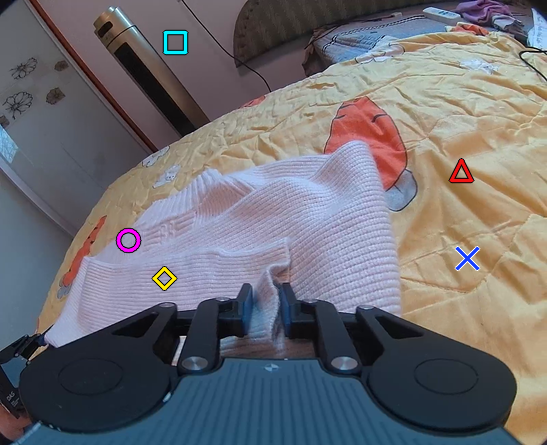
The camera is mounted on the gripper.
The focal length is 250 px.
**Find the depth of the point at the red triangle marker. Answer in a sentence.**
In camera coordinates, the point at the red triangle marker has a depth of 5.6 inches.

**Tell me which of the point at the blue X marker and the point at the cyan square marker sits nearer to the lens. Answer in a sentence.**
Looking at the point at the blue X marker and the point at the cyan square marker, the camera sits closer to the point at the blue X marker.

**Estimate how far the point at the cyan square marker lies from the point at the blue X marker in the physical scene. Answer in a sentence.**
The direct distance between the point at the blue X marker and the point at the cyan square marker works out to 52.6 inches.

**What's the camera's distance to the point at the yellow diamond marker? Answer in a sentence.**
Looking through the camera, the point at the yellow diamond marker is about 8.5 inches away.

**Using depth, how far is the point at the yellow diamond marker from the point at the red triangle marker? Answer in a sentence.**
The direct distance between the point at the yellow diamond marker and the point at the red triangle marker works out to 10.2 inches.

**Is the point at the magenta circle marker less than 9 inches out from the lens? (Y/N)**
N

